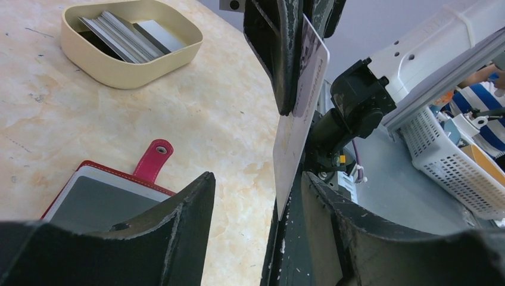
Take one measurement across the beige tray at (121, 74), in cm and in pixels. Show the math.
Real size ≈ 18.8 cm
Edge pixels: (63, 50), (202, 38)
Size in pixels = sqrt((202 - 63)^2 + (50 - 38)^2) = 140 px
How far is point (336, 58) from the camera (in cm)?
68.1
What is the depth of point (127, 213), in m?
0.202
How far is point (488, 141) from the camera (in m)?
1.241
